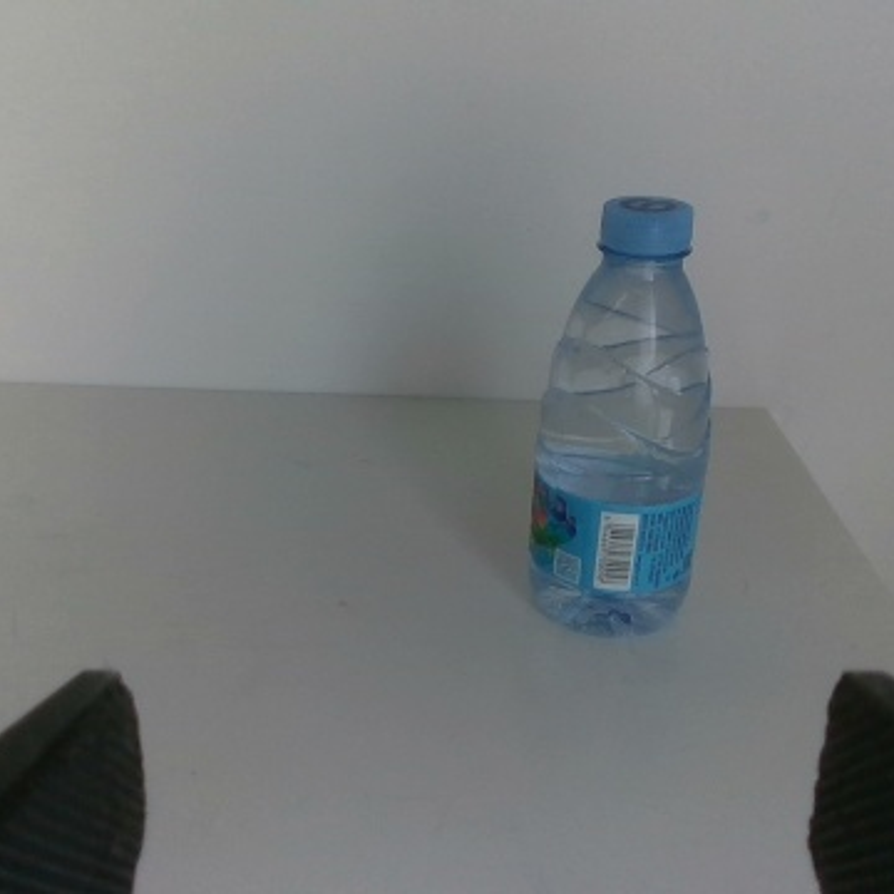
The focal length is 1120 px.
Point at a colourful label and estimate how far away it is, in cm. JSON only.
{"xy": [612, 547], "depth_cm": 42.4}
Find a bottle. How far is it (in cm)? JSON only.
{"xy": [622, 430], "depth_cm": 40.9}
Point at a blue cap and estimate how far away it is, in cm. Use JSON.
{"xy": [644, 227], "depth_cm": 38.3}
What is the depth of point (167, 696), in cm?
40.6
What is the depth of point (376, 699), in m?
0.411
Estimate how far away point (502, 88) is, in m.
0.581
